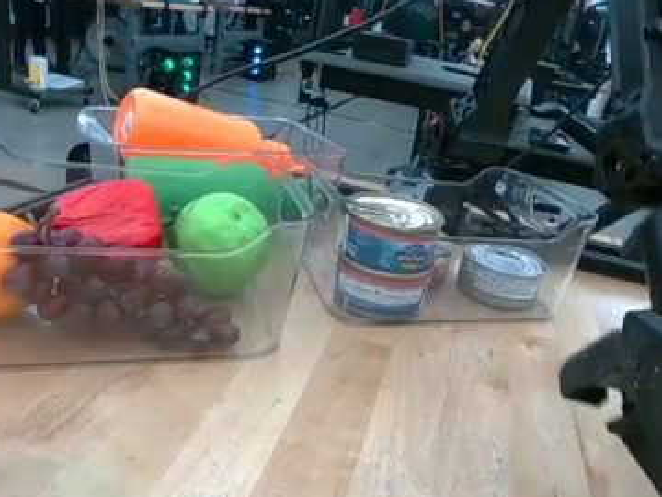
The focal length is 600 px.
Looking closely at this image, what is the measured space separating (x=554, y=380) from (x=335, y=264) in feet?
0.666

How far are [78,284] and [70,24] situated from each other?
14.315 feet

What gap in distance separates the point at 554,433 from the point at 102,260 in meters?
0.312

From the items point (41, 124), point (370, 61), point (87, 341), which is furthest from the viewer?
point (41, 124)

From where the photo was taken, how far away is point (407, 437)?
0.374 m

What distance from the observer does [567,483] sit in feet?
1.155

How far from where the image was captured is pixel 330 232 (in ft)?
1.839

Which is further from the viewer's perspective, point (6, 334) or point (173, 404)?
point (6, 334)

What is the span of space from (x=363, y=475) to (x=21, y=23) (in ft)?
14.553

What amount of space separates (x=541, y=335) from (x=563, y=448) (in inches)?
5.98

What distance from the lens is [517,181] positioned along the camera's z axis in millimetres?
654

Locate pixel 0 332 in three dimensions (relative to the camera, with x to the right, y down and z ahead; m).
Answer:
(-0.195, 0.050, 0.378)

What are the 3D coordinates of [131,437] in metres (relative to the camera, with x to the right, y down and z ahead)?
(-0.021, 0.020, 0.066)

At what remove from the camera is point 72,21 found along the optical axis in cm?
415.1

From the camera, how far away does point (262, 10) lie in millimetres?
4854

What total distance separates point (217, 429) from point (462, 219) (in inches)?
24.38

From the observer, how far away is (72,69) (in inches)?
167.23

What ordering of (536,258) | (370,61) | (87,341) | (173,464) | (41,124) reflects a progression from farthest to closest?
(41,124) > (370,61) > (536,258) > (87,341) > (173,464)

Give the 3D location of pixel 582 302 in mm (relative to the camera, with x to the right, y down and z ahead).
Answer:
(264, 57, 603)

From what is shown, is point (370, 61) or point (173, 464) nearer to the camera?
point (173, 464)

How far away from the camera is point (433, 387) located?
42.6 cm

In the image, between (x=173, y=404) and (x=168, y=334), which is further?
(x=168, y=334)

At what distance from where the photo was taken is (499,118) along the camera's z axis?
0.658m
